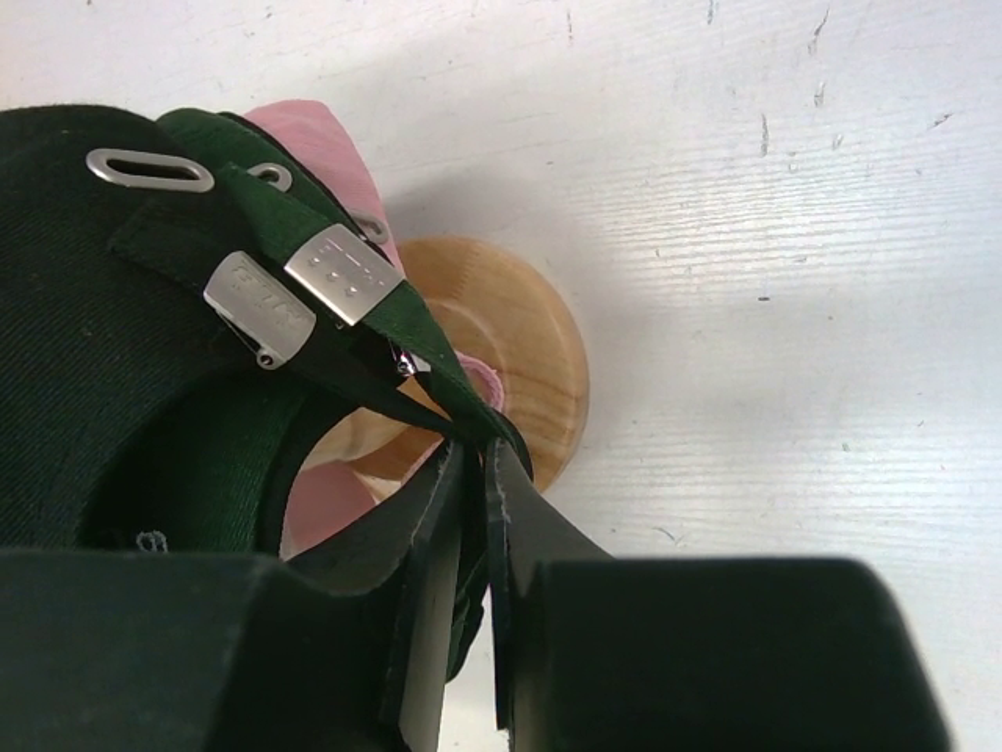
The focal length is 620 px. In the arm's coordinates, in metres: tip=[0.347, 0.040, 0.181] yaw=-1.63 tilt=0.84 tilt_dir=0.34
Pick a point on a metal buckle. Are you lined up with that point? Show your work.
Metal buckle: at (273, 321)
Spot straight below the gripper: (624, 379)
Offset right in the picture ≈ -0.040 m
Offset up in the picture ≈ 0.032 m
Picture right, in the arm's axes = (cos(yaw), sin(yaw)) = (cos(-1.63), sin(-1.63)) = (-0.059, -0.998)
Picture up, in the arm's axes = (-sin(yaw), cos(yaw)) = (0.998, -0.059)
Move = offset right × picture right + offset up × picture up = -0.040 × (-0.059, -0.998) + 0.032 × (0.998, -0.059) = (0.034, 0.038) m
Target = tip + move = (0.347, 0.040) + (0.034, 0.038) = (0.381, 0.078) m
Distance to move = √(0.034² + 0.038²) = 0.051 m
Lined up (within 0.02 m)? 0.051 ≥ 0.02, so no
